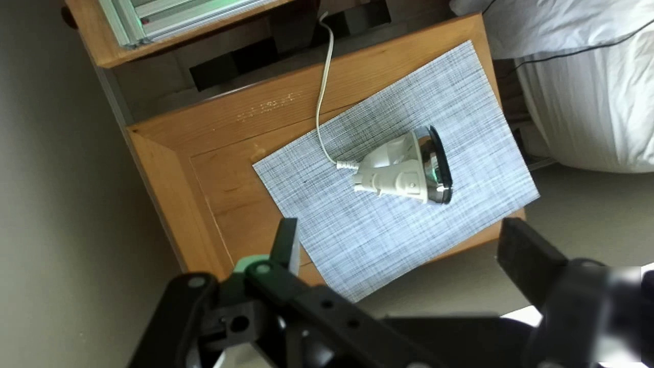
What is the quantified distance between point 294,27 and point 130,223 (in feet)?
2.320

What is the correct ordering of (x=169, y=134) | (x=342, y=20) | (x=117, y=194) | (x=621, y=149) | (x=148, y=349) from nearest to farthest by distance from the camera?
(x=148, y=349), (x=169, y=134), (x=621, y=149), (x=117, y=194), (x=342, y=20)

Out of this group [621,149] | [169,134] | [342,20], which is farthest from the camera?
[342,20]

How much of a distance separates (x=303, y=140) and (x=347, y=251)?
225mm

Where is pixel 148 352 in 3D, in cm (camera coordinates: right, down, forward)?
(-4.0, 3.7, 8.3)

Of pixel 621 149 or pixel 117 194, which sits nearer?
pixel 621 149

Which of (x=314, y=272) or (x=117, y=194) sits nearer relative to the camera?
(x=314, y=272)

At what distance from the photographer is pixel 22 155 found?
2.346ft

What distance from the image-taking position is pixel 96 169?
953 millimetres

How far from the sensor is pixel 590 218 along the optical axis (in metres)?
0.816

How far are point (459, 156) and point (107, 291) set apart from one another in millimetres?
809

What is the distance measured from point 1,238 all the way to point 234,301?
2.351ft

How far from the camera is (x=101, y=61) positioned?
1.798 ft

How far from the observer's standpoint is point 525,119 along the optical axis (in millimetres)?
1119

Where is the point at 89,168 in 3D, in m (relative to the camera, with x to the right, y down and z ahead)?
(-0.591, -0.043, 0.923)

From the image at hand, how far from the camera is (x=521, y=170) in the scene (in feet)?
2.346

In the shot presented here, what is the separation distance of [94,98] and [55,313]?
63.9 cm

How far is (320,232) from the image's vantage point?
0.702 meters

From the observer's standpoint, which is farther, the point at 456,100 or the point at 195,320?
the point at 456,100

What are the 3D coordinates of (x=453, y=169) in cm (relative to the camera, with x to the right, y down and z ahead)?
(23.2, -3.2, 70.1)

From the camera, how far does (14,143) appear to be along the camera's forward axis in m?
0.704

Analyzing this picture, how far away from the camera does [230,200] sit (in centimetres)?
68.2
